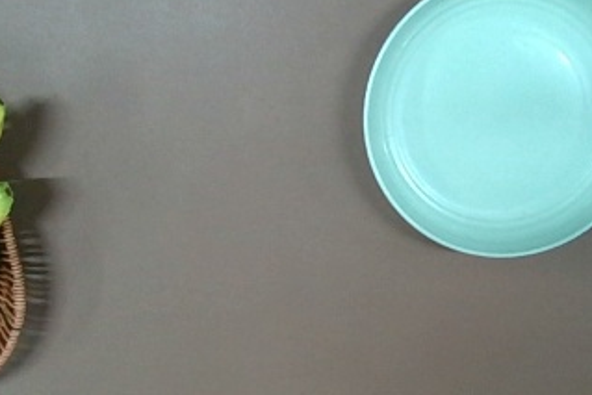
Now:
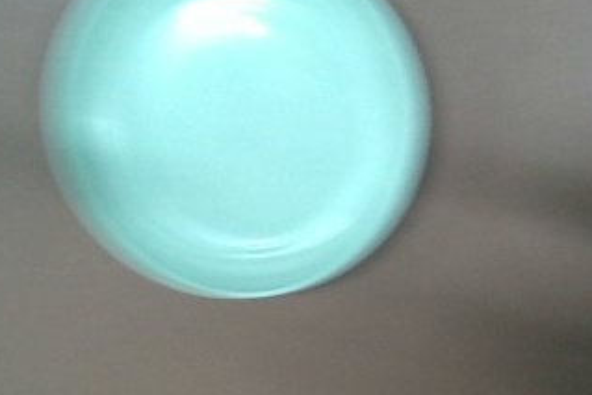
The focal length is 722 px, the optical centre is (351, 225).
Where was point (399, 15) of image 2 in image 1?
out of view
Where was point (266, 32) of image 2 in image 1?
[509, 44]
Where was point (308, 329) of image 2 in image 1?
[591, 262]
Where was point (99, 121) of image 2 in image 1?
[397, 151]
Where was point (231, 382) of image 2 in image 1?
[539, 324]
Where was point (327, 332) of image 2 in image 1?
out of view
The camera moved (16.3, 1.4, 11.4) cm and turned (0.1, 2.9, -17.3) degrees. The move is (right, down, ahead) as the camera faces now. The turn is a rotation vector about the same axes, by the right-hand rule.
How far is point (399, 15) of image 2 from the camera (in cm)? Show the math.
In image 1: out of view, so can't triangulate
Depth by eye ~ 39.2 cm
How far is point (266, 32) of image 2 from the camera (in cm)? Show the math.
In image 1: (509, 44)
Lens distortion: small
Without the rotation = (509, 44) rotated by (-0.1, -2.9, 17.3) degrees = (517, 96)
Disparity in x = 517 - 266 = 251 px
Pixels from centre = 517 - 351 = 166 px
Depth = (focal length * move right - pixels from centre * move ahead) / disparity = (722 * 16.3 - 166 * 11.4) / 251 = (11768.6 - 1892.4) / 251 = 9876.2 / 251 = 39.3 cm
